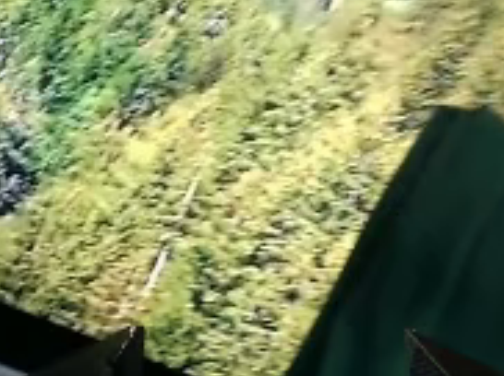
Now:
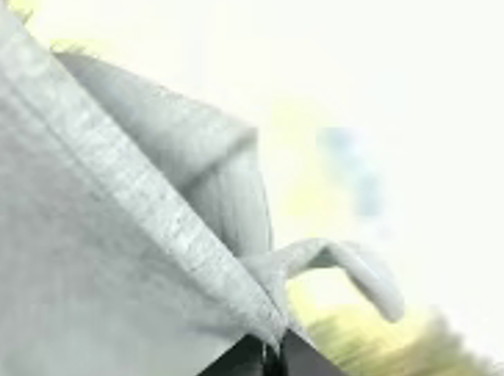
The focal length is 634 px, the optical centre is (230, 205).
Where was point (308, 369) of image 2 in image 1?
on the gripper
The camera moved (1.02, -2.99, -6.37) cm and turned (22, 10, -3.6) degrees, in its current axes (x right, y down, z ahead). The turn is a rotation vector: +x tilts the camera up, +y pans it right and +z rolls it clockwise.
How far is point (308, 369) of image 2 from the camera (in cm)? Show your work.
Same point in image 1: it moves with the camera, so can't triangulate
Depth by eye ≈ 16.1 cm
